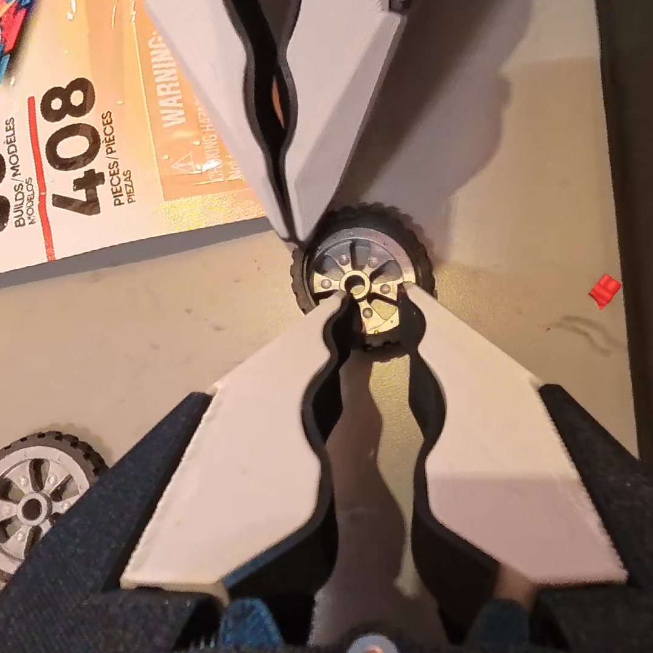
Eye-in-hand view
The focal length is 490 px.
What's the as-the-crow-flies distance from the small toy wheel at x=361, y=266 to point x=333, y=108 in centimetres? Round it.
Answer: 5 cm.
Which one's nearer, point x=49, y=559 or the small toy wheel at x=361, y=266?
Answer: Point x=49, y=559.
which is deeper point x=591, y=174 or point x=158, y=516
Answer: Point x=591, y=174.
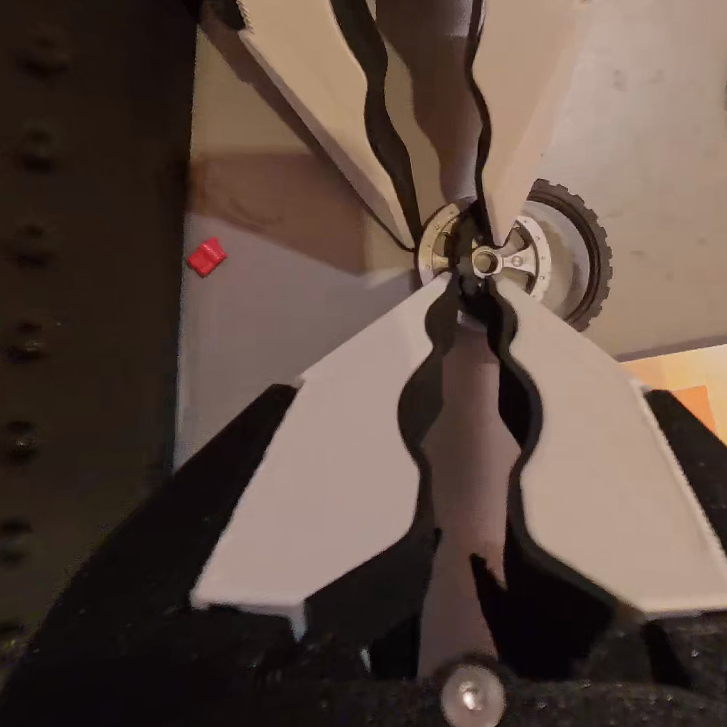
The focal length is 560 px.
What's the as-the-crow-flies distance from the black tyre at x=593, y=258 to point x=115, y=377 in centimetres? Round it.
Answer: 13 cm.
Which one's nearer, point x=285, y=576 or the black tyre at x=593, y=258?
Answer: Point x=285, y=576.
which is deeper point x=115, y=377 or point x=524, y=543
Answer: Point x=115, y=377.
